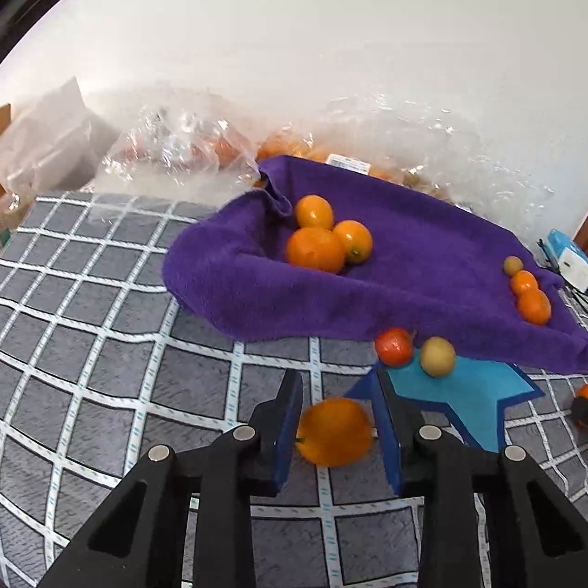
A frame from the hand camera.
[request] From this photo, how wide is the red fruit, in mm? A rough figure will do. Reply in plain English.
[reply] The real-world width of the red fruit is close to 23 mm.
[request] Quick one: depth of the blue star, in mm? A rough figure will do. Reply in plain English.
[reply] The camera depth at the blue star is 164 mm.
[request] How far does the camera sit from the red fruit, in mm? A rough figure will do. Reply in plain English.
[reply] The distance between the lens and the red fruit is 159 mm.
